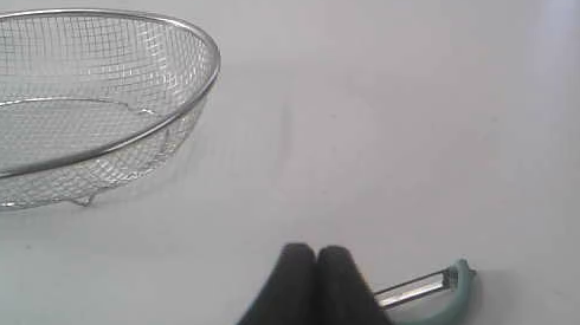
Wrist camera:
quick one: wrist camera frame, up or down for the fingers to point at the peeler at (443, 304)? down
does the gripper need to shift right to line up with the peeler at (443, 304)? yes
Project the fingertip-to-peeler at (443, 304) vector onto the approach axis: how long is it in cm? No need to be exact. 14
